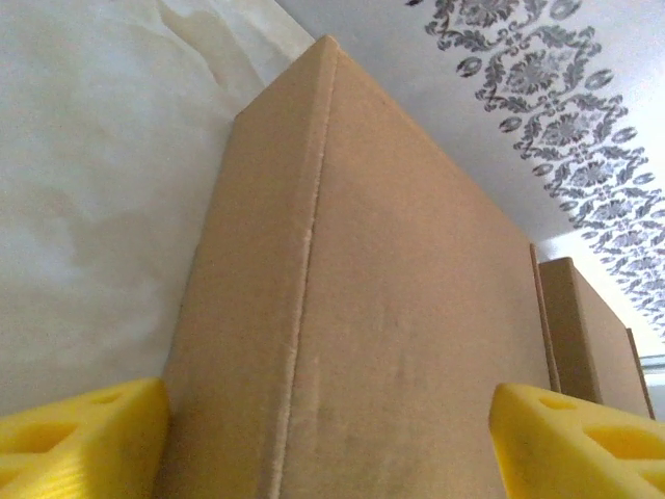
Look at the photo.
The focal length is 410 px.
The gap between the jaw tips and the box located at x=599, y=368 is about 21.3 cm.
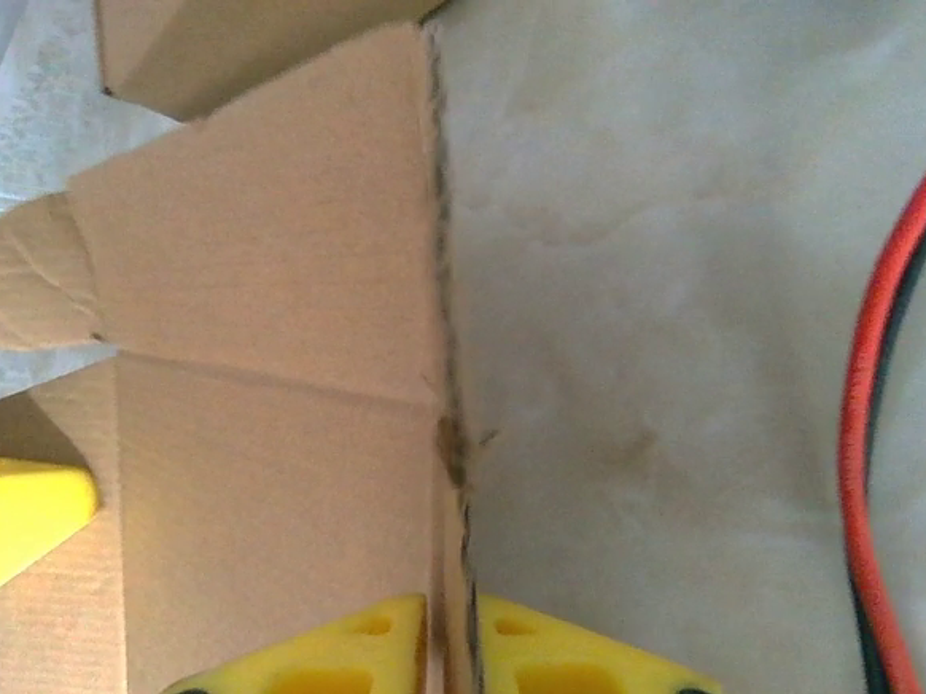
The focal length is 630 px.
The gap between the jaw tips and the cardboard located at x=255, y=255 is about 9.5 cm.
